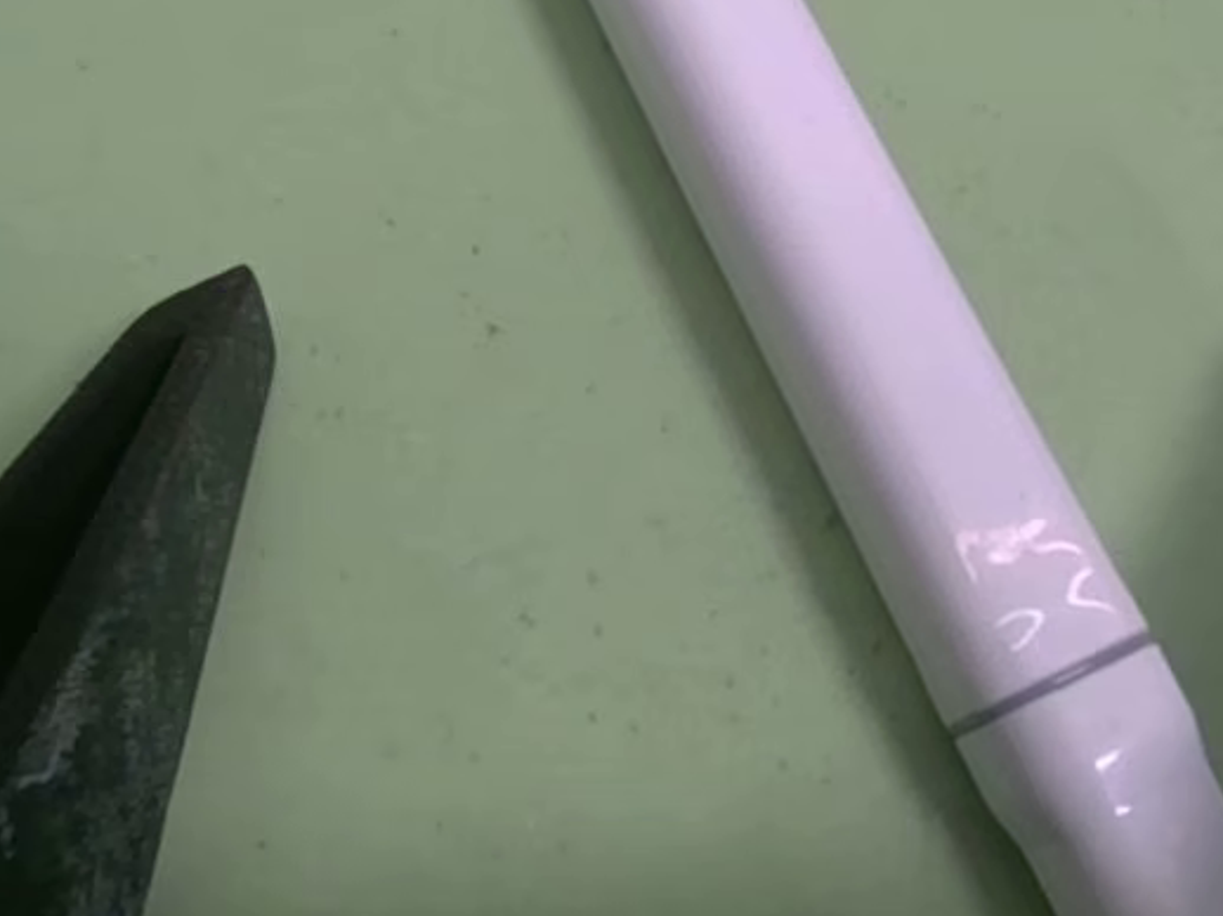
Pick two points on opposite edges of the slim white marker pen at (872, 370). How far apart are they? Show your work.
True size ≈ 1.6 cm
Endpoints: (789, 415), (975, 317)
Size in the image = √((975 - 789)² + (415 - 317)²) = 210 px
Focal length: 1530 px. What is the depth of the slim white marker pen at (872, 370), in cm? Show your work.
Distance from the camera = focal length × true size / size in the image = 1530 × 1.6 / 210 = 11.7 cm
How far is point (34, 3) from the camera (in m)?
0.130
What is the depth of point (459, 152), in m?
0.131
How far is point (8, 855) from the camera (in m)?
0.072
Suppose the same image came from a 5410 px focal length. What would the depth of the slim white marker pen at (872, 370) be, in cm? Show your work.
Distance from the camera = focal length × true size / size in the image = 5410 × 1.6 / 210 = 41.2 cm
